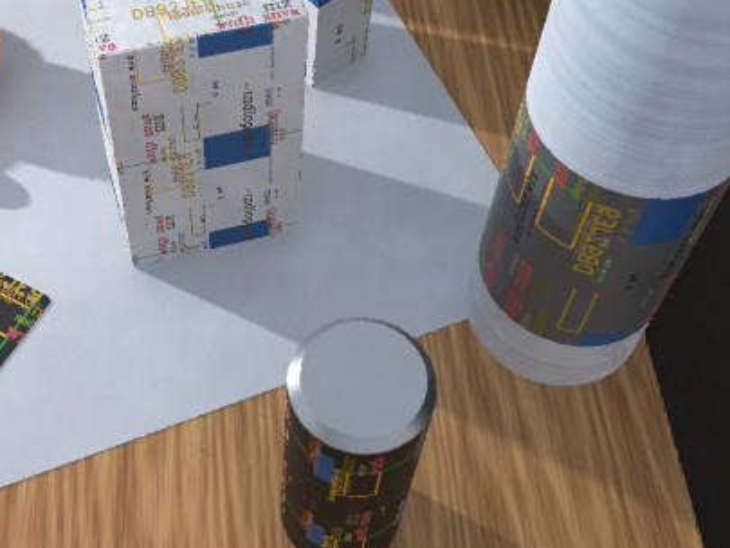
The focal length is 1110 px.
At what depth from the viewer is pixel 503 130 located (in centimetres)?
63.2

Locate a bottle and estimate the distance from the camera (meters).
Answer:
(660,62), 0.361 meters

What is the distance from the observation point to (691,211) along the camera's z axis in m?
0.432

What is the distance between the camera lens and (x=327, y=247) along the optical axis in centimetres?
58.0

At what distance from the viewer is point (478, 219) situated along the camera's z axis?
59.8 cm

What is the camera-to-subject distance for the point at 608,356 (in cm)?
53.0

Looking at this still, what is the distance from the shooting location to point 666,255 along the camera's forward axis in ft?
1.499
